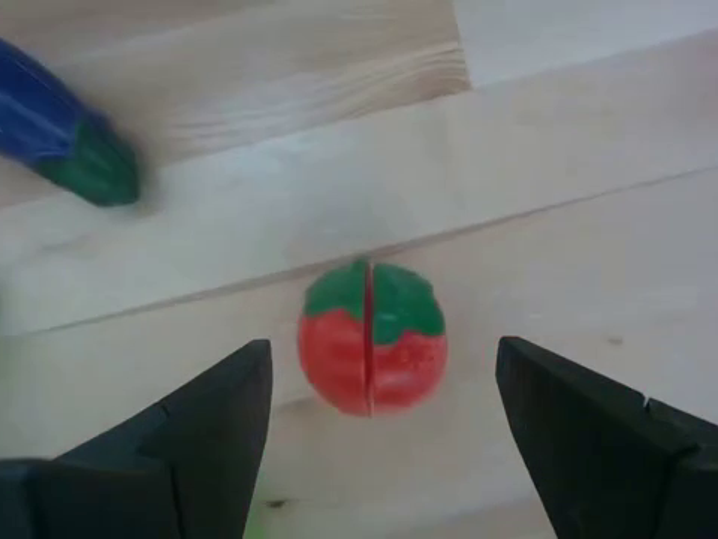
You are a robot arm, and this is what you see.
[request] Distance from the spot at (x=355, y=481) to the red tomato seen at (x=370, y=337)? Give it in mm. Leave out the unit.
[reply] 71
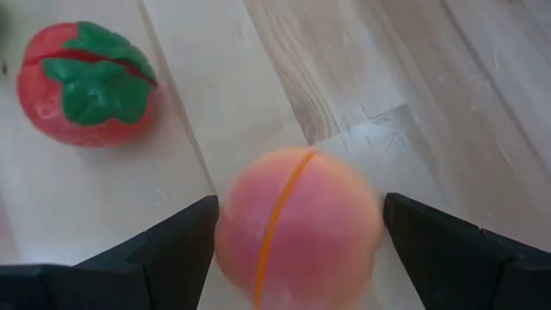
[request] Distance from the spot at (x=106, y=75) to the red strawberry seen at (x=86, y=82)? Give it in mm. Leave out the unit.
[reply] 6
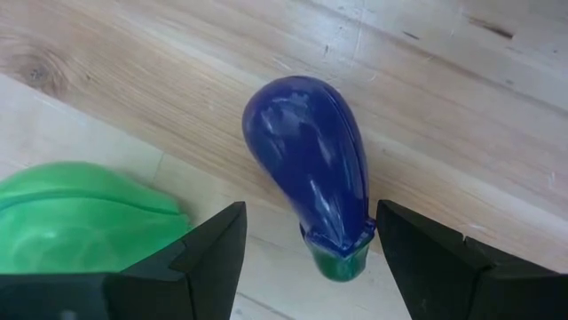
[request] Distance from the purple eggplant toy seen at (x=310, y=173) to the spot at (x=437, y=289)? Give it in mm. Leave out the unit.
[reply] 44
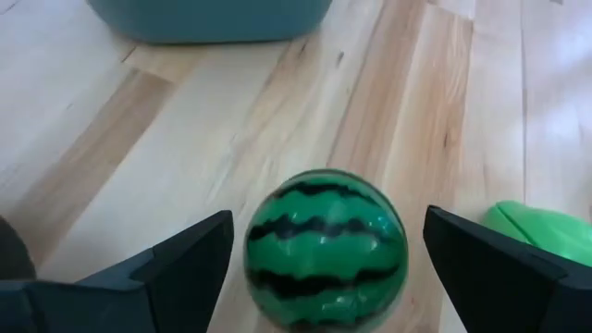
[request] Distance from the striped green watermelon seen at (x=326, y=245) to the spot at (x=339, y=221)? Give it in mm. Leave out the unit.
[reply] 8
